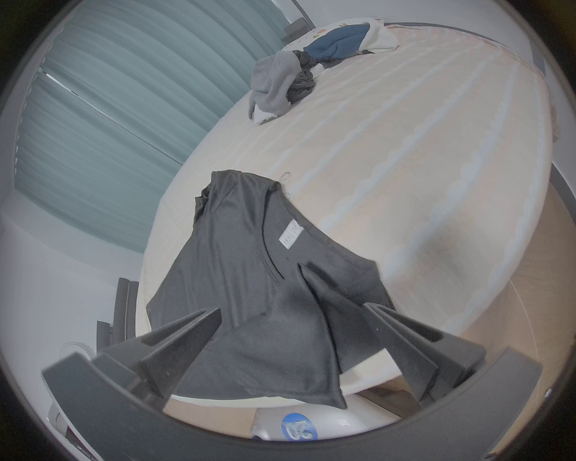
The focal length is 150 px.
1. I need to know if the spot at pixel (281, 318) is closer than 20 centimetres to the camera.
Yes
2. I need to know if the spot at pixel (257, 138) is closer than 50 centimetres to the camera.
Yes
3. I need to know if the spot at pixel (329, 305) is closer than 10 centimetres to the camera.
No
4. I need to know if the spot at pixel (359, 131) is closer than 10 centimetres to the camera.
No
